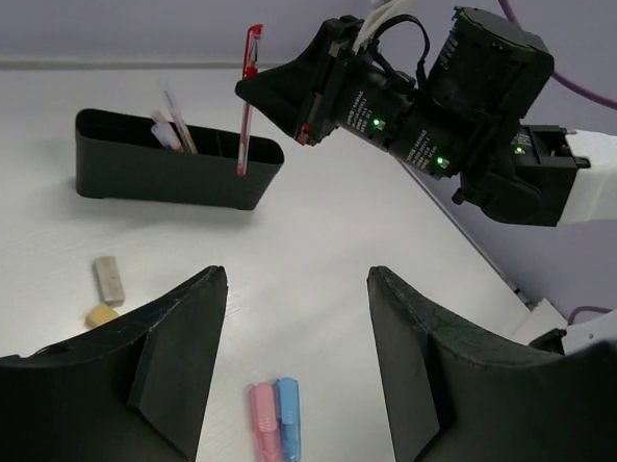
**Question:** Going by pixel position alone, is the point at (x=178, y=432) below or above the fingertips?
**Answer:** below

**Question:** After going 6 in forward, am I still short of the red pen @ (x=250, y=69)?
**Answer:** yes

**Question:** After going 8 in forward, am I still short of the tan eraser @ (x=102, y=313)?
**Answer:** no

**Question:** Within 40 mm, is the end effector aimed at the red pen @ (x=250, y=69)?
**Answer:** no

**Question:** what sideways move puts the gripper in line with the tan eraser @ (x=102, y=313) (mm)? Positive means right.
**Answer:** -199

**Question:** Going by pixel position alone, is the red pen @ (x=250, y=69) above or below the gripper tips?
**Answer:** above

